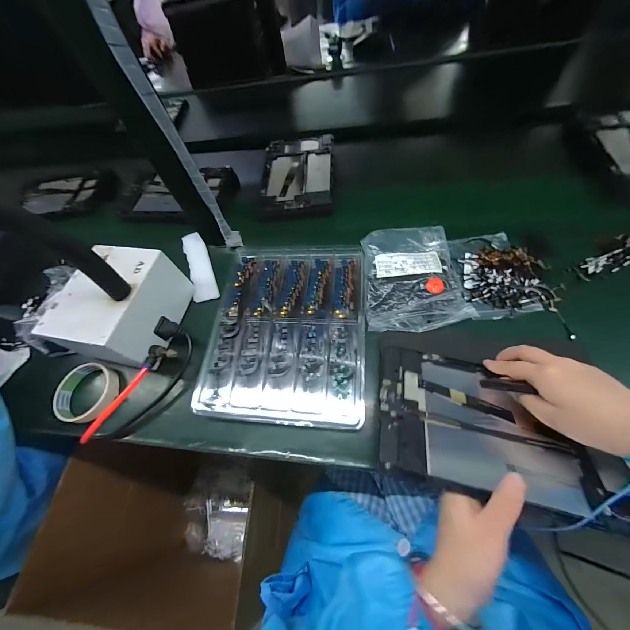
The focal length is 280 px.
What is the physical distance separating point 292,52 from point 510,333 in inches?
40.18

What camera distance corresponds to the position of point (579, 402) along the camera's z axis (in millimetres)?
241

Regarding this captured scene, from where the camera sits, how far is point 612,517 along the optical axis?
21.7cm

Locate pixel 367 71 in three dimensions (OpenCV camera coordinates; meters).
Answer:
(0.230, -1.075, 1.219)

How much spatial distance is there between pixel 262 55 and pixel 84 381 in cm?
99.6

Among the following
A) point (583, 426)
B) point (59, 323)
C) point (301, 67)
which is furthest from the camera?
point (301, 67)

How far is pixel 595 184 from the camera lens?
1.721 feet

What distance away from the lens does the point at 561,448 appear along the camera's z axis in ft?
0.83

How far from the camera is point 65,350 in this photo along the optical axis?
456 mm

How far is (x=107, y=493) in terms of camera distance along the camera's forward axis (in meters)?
0.62

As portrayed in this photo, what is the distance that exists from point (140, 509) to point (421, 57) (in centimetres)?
175.5

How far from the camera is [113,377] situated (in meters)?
0.43

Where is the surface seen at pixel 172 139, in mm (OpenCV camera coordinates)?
(-187, -230, 362)

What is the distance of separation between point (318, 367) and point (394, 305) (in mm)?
149

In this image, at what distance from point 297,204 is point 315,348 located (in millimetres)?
305

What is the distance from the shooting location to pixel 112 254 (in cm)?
42.2

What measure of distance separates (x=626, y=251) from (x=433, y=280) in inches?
11.23

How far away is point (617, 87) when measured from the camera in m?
0.88

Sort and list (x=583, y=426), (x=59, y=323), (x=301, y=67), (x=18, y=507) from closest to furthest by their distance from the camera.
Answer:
(x=583, y=426) < (x=59, y=323) < (x=18, y=507) < (x=301, y=67)

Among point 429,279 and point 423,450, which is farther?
point 429,279

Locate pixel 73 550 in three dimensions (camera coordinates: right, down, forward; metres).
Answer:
(-0.485, 0.474, 0.556)

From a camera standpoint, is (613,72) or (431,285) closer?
(431,285)

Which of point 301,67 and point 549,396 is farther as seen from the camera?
point 301,67
